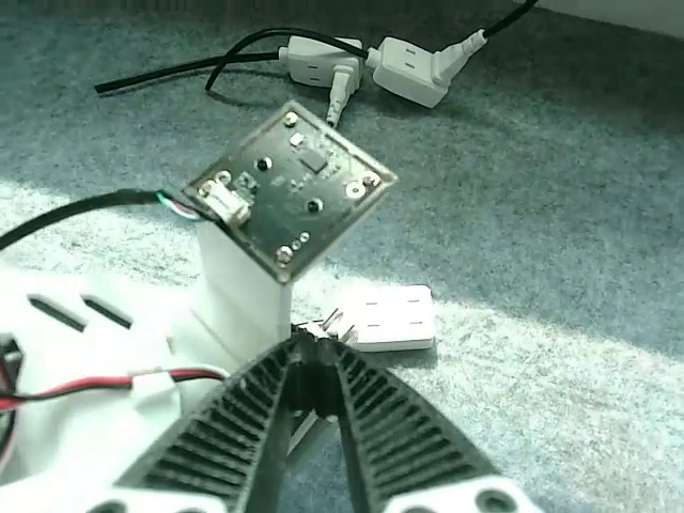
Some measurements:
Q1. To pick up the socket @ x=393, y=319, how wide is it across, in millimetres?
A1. 33 millimetres

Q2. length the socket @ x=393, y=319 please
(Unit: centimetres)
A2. 5.6 centimetres

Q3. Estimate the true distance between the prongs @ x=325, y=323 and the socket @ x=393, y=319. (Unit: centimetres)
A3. 3.6 centimetres

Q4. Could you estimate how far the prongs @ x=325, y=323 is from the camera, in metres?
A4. 0.256 metres

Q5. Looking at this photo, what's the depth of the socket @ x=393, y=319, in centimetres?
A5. 25.0 centimetres

